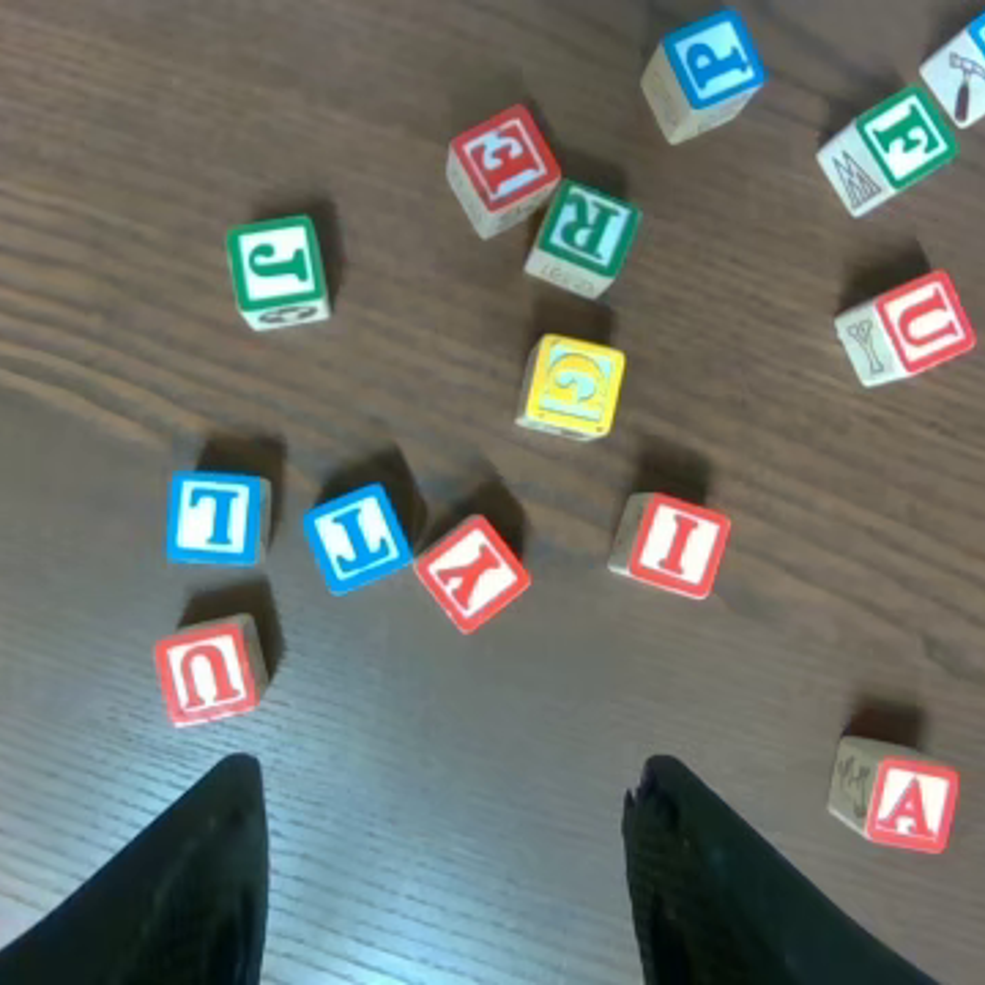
Q: How far away along the pointing direction is the block at (504,173) from the gripper fingertips (cm)?
A: It's 25.7 centimeters.
Q: To center the block at (504,173) on the gripper's axis, what sideways and vertical motion is required (cm)?
A: 2.2 centimeters to the right and 3.6 centimeters up in the tool frame.
